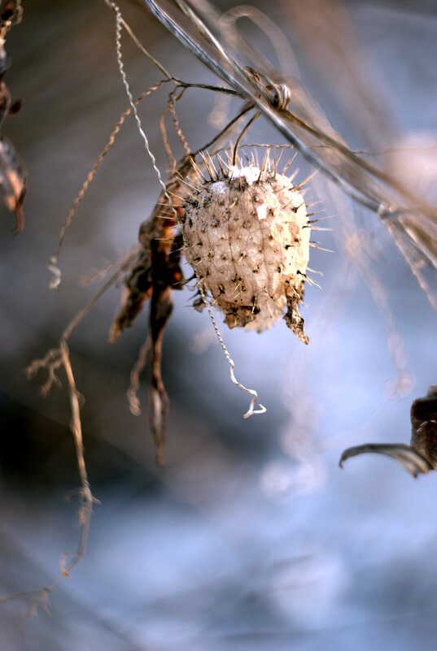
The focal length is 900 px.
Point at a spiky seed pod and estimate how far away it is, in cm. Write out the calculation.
Position in the image: (250, 245)
Edge pixels: (230, 167), (269, 326)
Apparent size = sqrt((269 - 230)**2 + (326 - 167)**2) = 164 px
Physical size ~ 4.0 cm
Distance = focal length * physical size / apparent size = 900 * 4.0 / 164 = 22.0 cm
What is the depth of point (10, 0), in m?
0.230
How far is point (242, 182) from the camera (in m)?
0.218
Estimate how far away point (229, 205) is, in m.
0.217
